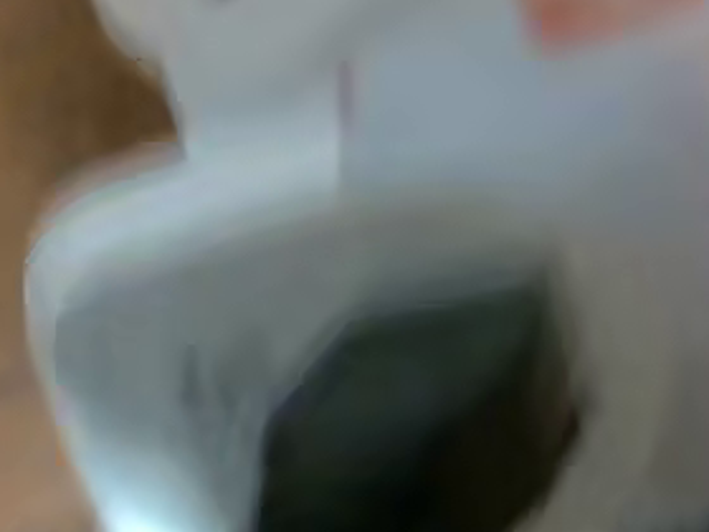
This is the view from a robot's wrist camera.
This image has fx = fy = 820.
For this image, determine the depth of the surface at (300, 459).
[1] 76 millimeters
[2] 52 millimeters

1

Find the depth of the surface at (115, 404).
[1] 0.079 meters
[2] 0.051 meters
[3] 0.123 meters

1

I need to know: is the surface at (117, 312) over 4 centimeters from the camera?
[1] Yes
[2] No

1

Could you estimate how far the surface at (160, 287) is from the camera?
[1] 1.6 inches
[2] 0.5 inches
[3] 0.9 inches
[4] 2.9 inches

4

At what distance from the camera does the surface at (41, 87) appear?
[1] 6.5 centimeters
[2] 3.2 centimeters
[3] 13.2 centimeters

3

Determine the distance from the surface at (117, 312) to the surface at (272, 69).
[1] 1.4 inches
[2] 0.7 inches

1

